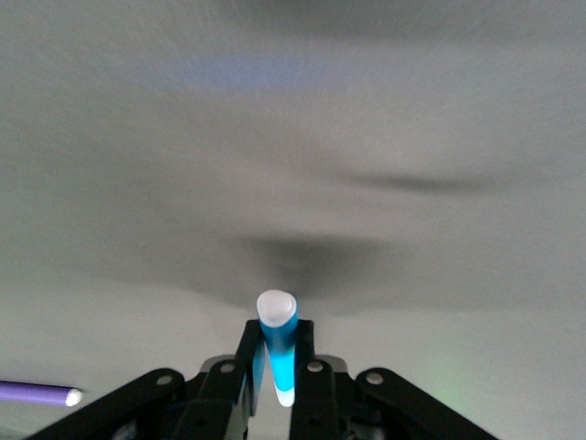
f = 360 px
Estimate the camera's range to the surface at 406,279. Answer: approx. 5.8 inches
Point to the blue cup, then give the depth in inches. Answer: I can't see the blue cup here.
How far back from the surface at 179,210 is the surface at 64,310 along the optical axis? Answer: approx. 2.8 inches
